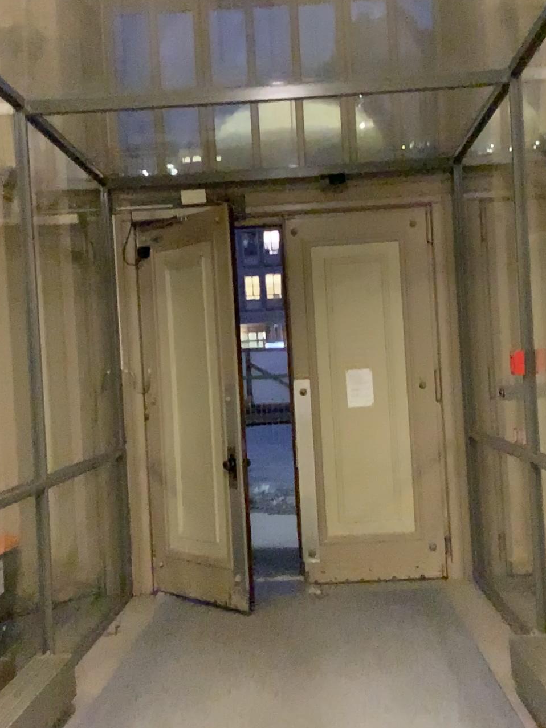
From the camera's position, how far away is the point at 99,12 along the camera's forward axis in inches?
159

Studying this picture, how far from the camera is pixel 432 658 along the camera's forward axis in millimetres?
4895

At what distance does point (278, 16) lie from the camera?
4.24m

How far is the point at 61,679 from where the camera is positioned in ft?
14.0
